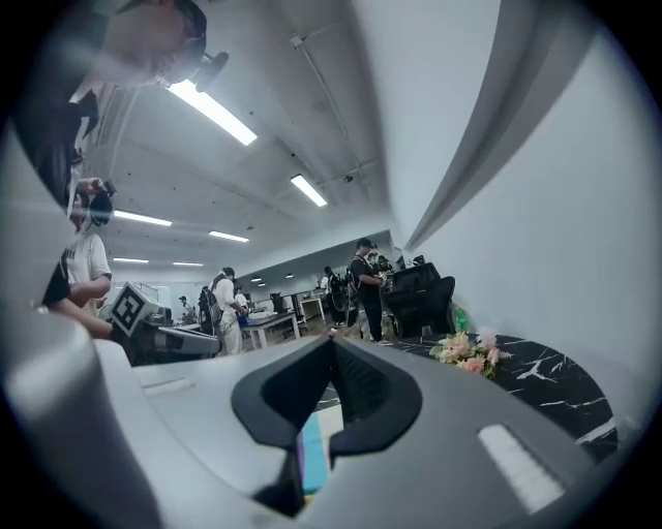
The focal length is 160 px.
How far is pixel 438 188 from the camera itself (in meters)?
0.92

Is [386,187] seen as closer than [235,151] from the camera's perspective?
No

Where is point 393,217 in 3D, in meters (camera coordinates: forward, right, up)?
(3.875, 1.531, 1.126)

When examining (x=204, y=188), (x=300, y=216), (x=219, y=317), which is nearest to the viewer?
(x=219, y=317)

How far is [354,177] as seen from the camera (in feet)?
10.23

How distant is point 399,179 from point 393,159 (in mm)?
277

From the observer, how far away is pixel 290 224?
492.7 centimetres

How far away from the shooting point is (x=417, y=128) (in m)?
0.81

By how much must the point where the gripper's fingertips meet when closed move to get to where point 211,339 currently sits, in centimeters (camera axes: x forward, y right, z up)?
(8.2, -18.4, -7.0)

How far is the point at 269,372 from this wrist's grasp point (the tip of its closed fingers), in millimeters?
58

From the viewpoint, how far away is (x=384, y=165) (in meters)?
2.52

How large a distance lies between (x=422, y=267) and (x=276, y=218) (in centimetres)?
456.6

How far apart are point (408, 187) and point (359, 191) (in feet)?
7.67

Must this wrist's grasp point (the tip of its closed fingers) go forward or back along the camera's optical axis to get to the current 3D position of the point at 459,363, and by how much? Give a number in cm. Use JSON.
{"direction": "forward", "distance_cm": 15.8}

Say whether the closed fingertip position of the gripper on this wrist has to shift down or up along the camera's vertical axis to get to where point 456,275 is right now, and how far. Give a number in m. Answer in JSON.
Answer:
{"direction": "down", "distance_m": 0.100}

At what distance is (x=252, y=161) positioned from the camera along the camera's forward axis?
2306 mm

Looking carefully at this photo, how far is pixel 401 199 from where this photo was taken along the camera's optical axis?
221.5cm

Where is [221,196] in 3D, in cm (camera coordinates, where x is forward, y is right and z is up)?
(292.2, -255.8, 143.5)

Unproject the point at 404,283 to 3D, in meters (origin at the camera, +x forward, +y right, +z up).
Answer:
(1.026, 0.485, -0.163)

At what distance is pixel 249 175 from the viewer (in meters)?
2.60

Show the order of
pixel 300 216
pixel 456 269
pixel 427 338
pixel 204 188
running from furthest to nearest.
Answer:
pixel 300 216
pixel 204 188
pixel 456 269
pixel 427 338

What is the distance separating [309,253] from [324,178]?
7.462 feet

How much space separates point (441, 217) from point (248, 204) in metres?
4.01

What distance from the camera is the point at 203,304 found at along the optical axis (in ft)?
5.14

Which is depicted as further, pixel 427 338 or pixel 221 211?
pixel 221 211

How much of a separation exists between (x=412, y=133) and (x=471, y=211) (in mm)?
727

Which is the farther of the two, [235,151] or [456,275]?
[235,151]
